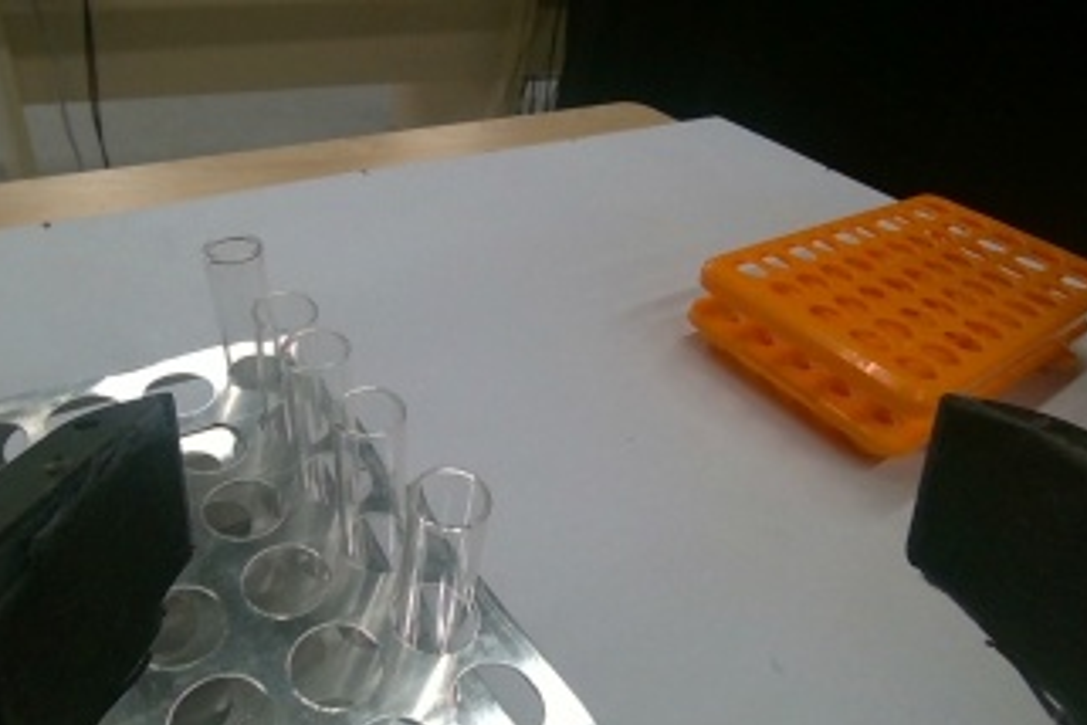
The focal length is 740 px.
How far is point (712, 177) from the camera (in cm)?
58.4
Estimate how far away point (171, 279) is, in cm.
37.3
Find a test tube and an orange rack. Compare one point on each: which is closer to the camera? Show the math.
Test tube: at (424, 611), depth ≈ 15.9 cm
Orange rack: at (905, 303), depth ≈ 35.8 cm
Compare the depths: 15.9 < 35.8
Answer: test tube
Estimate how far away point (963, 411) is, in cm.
8.5
